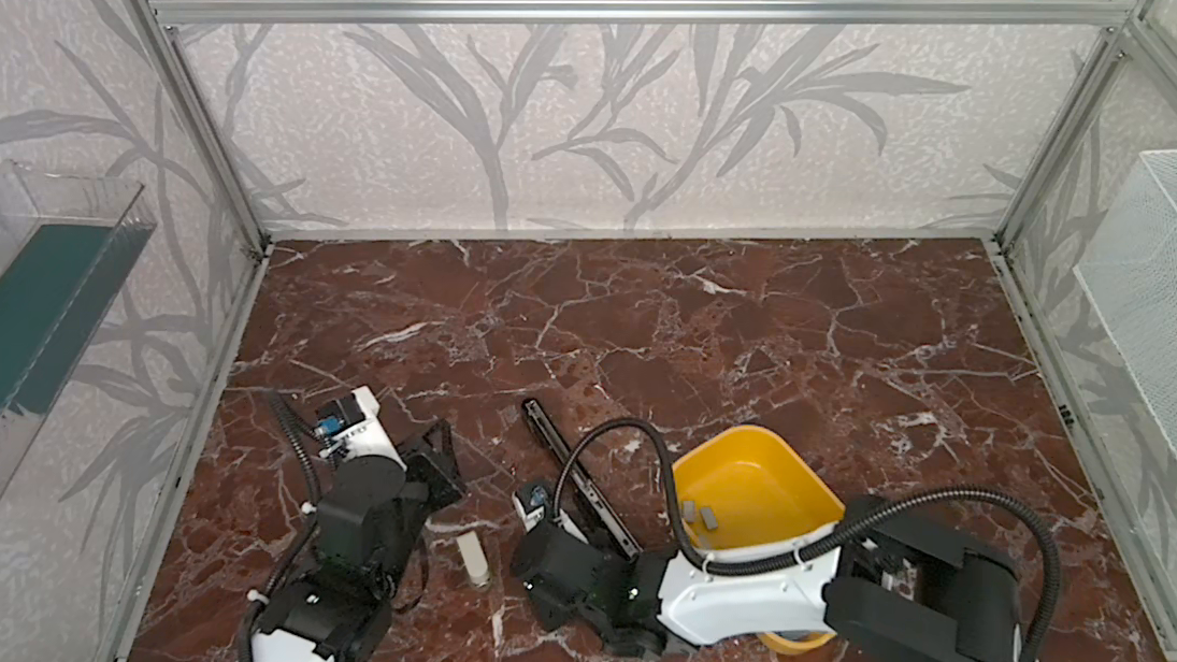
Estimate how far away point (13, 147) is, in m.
0.772
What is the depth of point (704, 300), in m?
1.161
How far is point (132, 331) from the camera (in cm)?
97.4
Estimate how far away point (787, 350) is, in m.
1.107
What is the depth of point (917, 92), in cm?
108.8
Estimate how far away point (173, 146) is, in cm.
105.8
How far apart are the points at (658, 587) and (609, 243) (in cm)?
67.5
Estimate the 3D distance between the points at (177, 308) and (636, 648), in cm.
78.4
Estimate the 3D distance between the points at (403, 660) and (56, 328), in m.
0.470
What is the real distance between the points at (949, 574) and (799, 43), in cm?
73.6
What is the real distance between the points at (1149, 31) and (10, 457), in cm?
125.3
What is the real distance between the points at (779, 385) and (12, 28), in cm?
94.6
